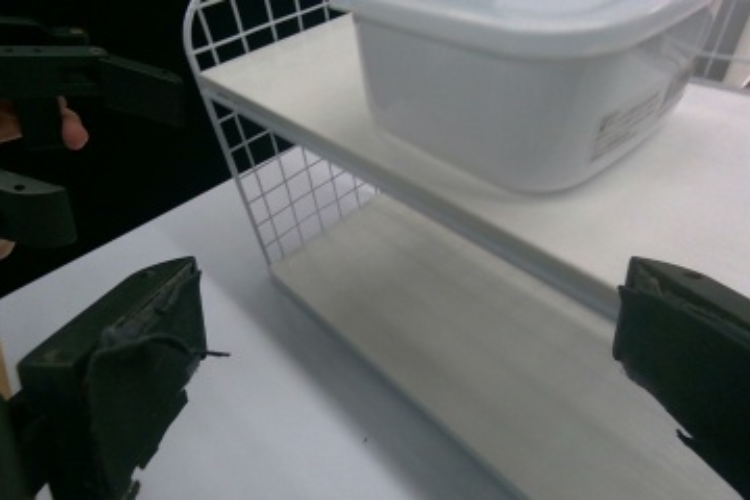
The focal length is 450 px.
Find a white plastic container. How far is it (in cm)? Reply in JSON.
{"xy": [526, 88], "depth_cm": 13.8}
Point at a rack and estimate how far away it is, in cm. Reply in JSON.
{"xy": [461, 276], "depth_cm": 39.5}
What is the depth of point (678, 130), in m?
0.193
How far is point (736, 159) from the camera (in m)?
0.176
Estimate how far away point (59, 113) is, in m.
0.216
